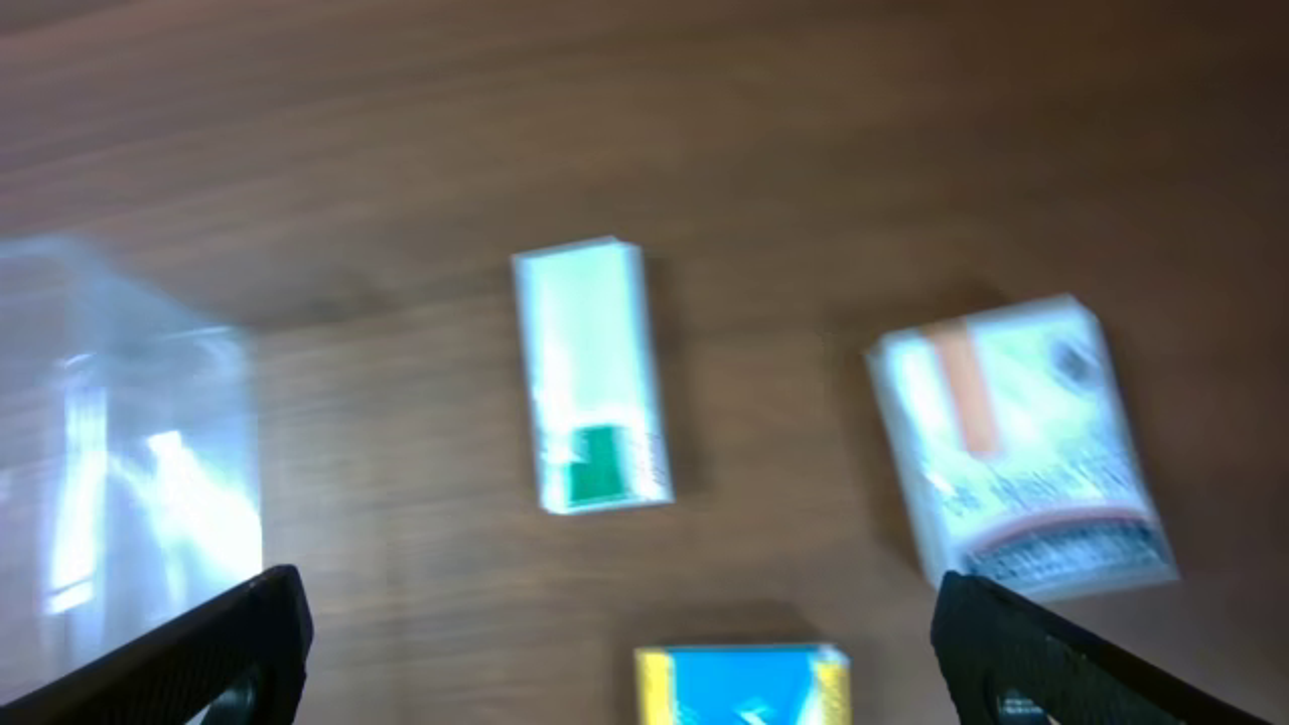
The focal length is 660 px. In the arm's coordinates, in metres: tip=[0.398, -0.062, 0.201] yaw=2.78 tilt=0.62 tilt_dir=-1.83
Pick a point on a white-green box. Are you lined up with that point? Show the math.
White-green box: pixel (579, 280)
Spot straight below the gripper: (674, 523)
Offset right in the image: about -0.043 m
Offset up in the image: about 0.111 m
Image right, in the arm's axes = (cos(yaw), sin(yaw)) = (cos(2.78), sin(2.78)) = (-0.935, 0.354)
Image up, in the arm's axes = (-sin(yaw), cos(yaw)) = (-0.354, -0.935)
Move = offset right * image right + offset up * image up = -0.043 * (-0.935, 0.354) + 0.111 * (-0.354, -0.935) = (0.001, -0.119) m
Goal = tip + move = (0.398, -0.062) + (0.001, -0.119) = (0.399, -0.181) m
Length of the move = sqrt(0.001^2 + (-0.119)^2) = 0.119 m
Lined up (within 0.02 m)? 0.119 >= 0.02, so no
